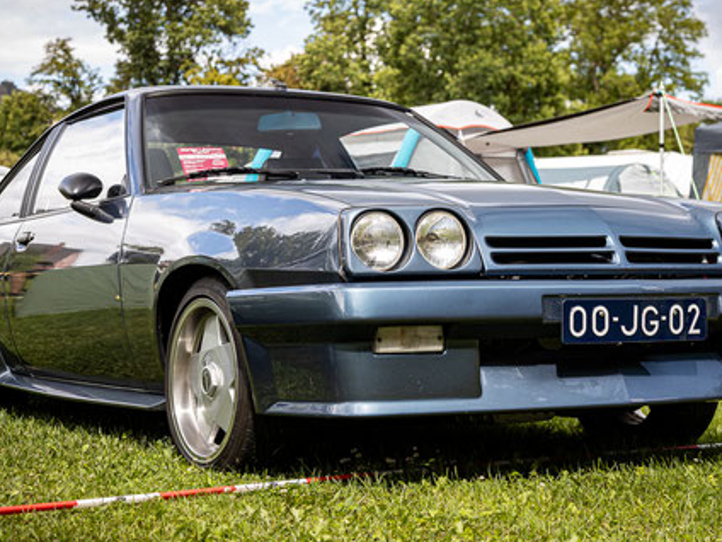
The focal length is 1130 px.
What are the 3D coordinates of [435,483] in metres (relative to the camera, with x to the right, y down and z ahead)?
(0.24, 0.70, 3.72)

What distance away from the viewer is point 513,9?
3609 centimetres

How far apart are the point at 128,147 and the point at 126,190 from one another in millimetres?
211

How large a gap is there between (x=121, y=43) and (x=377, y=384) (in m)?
43.3

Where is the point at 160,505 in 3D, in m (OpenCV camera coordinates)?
(-0.59, 0.69, 3.36)

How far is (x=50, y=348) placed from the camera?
16.7 ft

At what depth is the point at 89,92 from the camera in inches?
1862

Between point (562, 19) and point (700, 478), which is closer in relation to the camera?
point (700, 478)

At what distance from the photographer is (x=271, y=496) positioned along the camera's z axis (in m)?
3.47

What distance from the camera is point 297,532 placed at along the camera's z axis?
3.04 meters

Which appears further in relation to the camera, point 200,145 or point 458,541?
point 200,145

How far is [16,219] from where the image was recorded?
18.5 feet

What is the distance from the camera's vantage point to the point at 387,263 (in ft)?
11.1

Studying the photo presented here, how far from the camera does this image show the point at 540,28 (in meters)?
36.3

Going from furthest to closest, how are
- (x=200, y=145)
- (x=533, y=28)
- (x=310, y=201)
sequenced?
(x=533, y=28) > (x=200, y=145) > (x=310, y=201)

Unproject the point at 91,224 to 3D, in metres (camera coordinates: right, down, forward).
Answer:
(-1.11, -0.19, 4.70)

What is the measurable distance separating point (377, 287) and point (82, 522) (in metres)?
1.05

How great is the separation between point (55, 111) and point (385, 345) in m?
48.0

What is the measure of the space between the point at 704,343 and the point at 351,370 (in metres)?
1.36

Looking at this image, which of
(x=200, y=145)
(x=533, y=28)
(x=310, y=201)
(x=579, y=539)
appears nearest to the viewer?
(x=579, y=539)

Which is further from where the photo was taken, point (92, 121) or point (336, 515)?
point (92, 121)

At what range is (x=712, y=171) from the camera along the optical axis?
1193 cm

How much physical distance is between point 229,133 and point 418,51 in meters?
31.6
